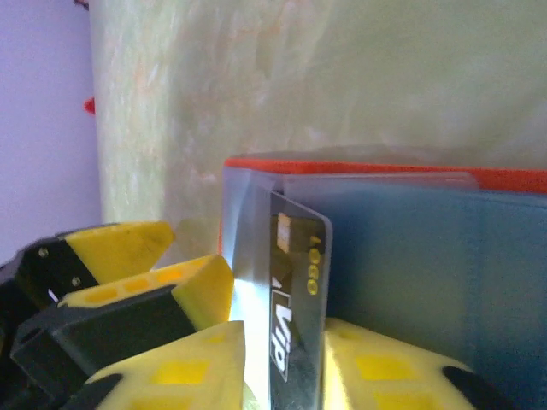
I'd like the distance from the camera to the surface at (334, 243). Reply in plain English. I'd estimate 3.7 inches.
How far from the camera would you say the surface at (529, 64) is? Reply in plain English. It's 2.4 inches away.
Say the depth of the surface at (280, 394). Reply in plain English. Around 3.9 inches.
The surface at (108, 121) nearer to the lens than the surface at (394, 72)? True or false? false
The surface at (185, 220) from the surface at (108, 121), distance? Reply in plain English. Around 10.7 inches.
Tell me the distance between the camera and the surface at (185, 220). Reply in plain English. Its depth is about 8.5 inches.
how far is it the surface at (394, 72) to the surface at (103, 49)
Reply in plain English. Close to 17.0 inches.
How far into the scene is the surface at (103, 49), counting from the camera? Reply in plain English. About 16.0 inches.
